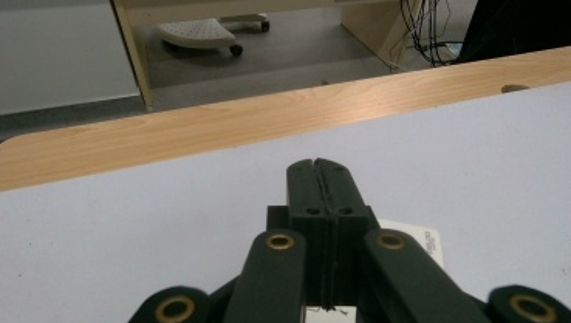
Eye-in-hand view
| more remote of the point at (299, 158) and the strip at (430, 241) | point at (299, 158) |
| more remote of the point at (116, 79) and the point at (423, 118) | point at (116, 79) |
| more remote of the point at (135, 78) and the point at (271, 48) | point at (271, 48) |
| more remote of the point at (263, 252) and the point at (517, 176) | point at (517, 176) |
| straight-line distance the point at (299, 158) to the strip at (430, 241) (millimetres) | 118 |
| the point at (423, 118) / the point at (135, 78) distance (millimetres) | 1203 |
